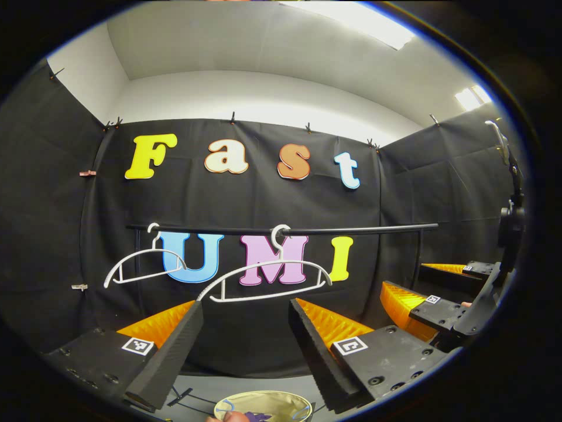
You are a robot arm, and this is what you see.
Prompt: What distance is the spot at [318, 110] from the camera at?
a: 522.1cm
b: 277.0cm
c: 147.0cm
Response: c

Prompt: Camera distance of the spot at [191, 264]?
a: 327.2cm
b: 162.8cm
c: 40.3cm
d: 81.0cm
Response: d

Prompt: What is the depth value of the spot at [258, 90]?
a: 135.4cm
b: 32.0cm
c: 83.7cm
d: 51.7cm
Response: a

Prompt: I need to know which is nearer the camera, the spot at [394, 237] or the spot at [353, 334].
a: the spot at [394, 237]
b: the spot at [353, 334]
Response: b

